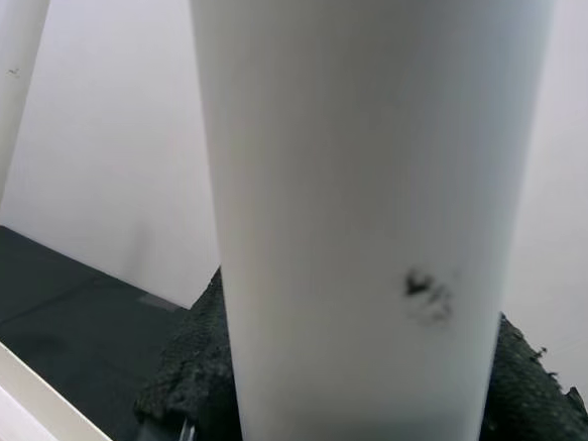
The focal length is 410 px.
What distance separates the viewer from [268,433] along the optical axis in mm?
62

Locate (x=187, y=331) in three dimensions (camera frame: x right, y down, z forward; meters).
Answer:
(-0.018, 0.019, 0.071)

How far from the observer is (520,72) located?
48mm

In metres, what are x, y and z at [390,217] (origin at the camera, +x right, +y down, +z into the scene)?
(0.012, 0.000, 0.049)

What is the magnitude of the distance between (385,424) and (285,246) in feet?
0.103

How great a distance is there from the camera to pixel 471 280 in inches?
2.16

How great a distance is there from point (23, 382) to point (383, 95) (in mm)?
399

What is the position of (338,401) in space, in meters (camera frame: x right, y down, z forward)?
(0.006, 0.026, 0.059)

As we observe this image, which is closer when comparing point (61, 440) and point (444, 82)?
point (444, 82)

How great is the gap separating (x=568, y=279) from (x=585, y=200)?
0.332 feet

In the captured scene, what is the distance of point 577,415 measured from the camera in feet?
0.199

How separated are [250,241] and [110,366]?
44.1 cm

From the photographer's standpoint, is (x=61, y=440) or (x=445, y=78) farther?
(x=61, y=440)

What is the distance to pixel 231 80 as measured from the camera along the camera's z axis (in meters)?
0.049

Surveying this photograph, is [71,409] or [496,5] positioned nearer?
[496,5]

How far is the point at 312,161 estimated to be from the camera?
48mm

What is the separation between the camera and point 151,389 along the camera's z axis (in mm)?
63

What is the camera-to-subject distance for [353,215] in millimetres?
49

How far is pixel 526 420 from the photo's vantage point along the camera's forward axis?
0.061 metres
